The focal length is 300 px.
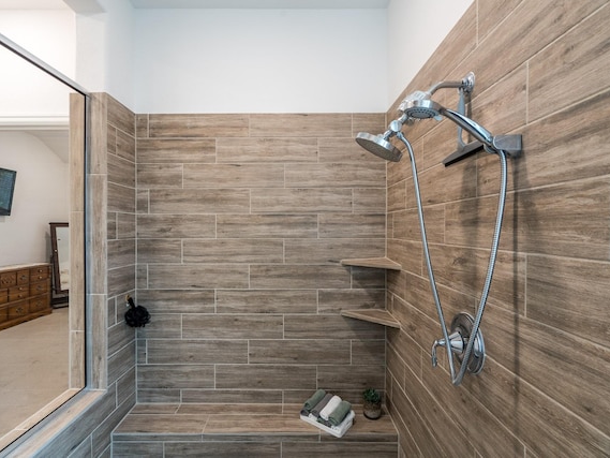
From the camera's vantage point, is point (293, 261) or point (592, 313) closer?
point (592, 313)

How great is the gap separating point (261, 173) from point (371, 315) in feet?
3.41

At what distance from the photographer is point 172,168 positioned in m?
1.75

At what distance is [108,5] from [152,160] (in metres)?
0.78

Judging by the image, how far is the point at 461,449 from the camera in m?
1.00

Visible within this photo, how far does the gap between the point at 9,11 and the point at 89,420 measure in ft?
6.82

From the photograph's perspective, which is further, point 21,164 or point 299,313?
point 299,313

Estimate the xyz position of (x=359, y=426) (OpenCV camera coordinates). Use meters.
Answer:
(0.29, 1.05, 1.62)

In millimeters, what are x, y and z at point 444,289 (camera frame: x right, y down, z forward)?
(499, 217, 1113)

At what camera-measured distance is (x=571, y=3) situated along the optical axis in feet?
2.00

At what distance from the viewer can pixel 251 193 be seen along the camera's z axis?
1769 millimetres

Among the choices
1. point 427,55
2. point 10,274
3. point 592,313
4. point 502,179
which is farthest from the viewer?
point 427,55

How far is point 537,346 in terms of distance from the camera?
699 mm

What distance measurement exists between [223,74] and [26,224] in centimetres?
126

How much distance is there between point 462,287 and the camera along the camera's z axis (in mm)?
1000

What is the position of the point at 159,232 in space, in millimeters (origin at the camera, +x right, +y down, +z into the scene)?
(-867, 20, 1740)

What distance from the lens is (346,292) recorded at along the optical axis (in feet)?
5.94

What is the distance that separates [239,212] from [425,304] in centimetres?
109

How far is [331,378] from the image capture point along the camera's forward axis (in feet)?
5.89

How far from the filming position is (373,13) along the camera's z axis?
1809mm

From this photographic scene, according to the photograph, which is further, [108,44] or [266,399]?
[266,399]

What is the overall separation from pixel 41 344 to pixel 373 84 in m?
2.12

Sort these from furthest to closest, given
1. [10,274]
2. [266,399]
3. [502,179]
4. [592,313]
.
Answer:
[266,399]
[10,274]
[502,179]
[592,313]
